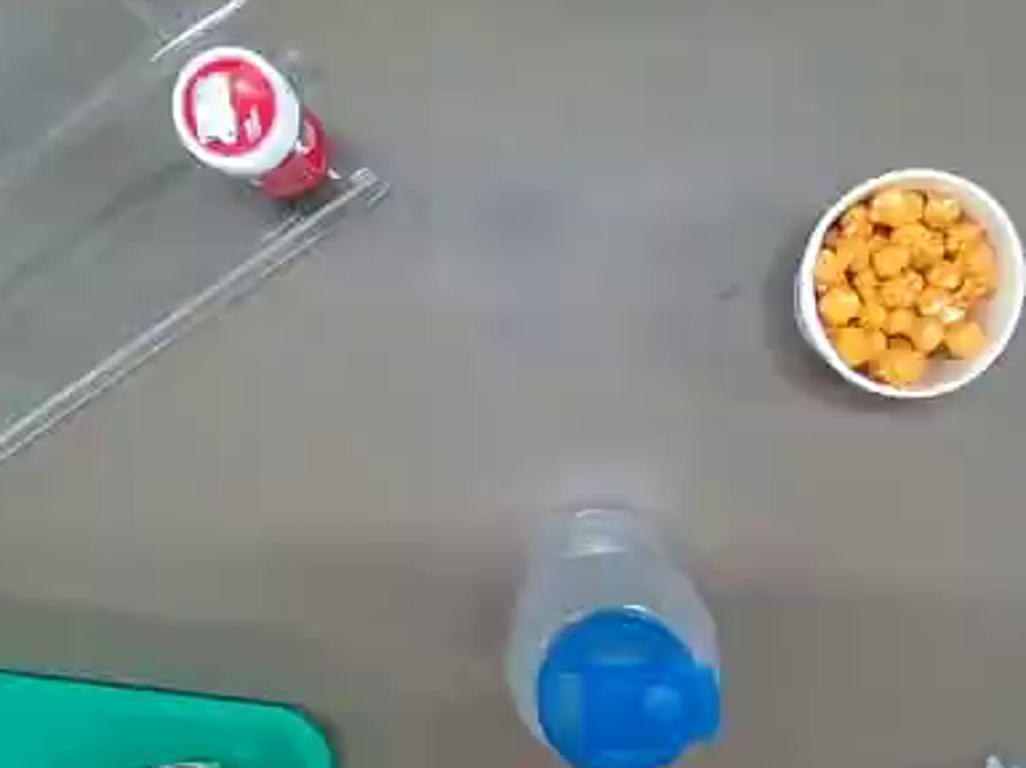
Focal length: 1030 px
(1) In 'from the camera, the blue cap at (627, 700) is on the ___ of the small red-topped can at (243, 121)', which option is incorrect, left or right?
Solution: left
(2) To crop the blue cap at (627, 700) out of this picture while leaving the small red-topped can at (243, 121) in, which edge, right or left, should the crop come from?
Solution: right
